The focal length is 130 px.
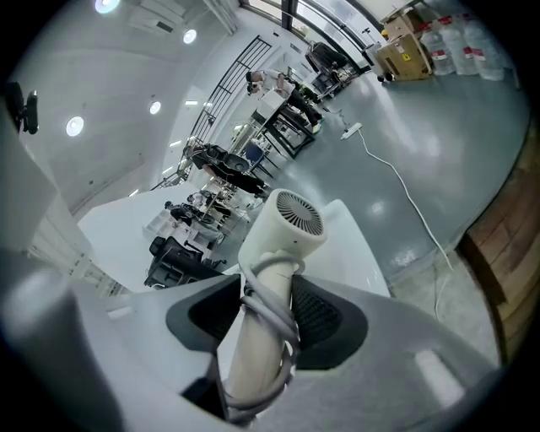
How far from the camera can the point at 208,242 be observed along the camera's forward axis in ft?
12.046

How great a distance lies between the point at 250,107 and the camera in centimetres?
451.5

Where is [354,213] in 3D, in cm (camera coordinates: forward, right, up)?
(62.9, 48.4, -0.6)

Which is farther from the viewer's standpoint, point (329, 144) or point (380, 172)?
point (329, 144)

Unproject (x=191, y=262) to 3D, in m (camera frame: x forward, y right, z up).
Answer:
(0.244, -0.167, -0.110)

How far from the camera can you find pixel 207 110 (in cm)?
424.6

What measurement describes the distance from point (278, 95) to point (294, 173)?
1185 millimetres

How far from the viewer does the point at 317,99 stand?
299.4 cm

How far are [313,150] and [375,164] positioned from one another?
1047 millimetres

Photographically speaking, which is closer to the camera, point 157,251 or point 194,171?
point 157,251

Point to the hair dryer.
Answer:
[283,233]

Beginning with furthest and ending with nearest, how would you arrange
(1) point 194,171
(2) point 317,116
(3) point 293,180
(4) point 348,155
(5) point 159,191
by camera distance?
1. (1) point 194,171
2. (5) point 159,191
3. (2) point 317,116
4. (3) point 293,180
5. (4) point 348,155

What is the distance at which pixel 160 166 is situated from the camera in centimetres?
610.1

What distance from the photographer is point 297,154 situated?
77.83 inches

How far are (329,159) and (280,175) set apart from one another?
3.373 feet

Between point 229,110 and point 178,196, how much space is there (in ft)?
12.473

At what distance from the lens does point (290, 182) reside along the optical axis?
1.581 metres

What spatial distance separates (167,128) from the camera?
466.2cm

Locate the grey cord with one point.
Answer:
(271, 325)
